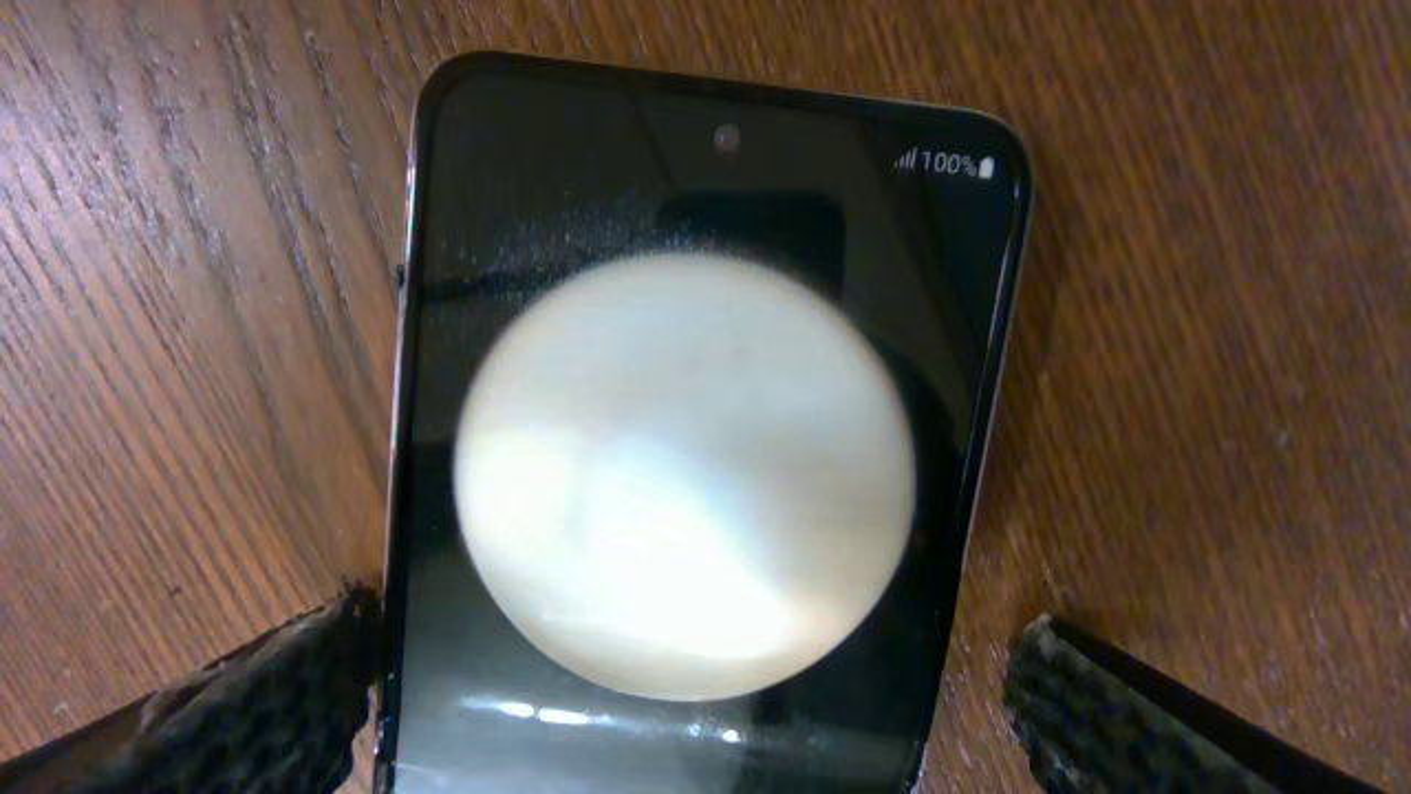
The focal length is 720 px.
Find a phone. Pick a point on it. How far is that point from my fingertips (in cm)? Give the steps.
Where the fingertips would meet: at (700, 653), depth ≈ 9.5 cm
Phone: at (589, 164), depth ≈ 8.3 cm
Forward = object depth - fingertip depth = 8.3 - 9.5 = -1.2 cm
Right of the fingertips ≈ -1.3 cm
Down from the fingertips ≈ -6.1 cm
Straight-line distance = √(forward² + right² + down²) = √((-1.2)² + (-1.3)² + (-6.1)²) = 6.4 cm
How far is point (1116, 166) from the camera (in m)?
0.09
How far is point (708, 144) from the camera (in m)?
0.08
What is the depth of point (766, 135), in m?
0.08
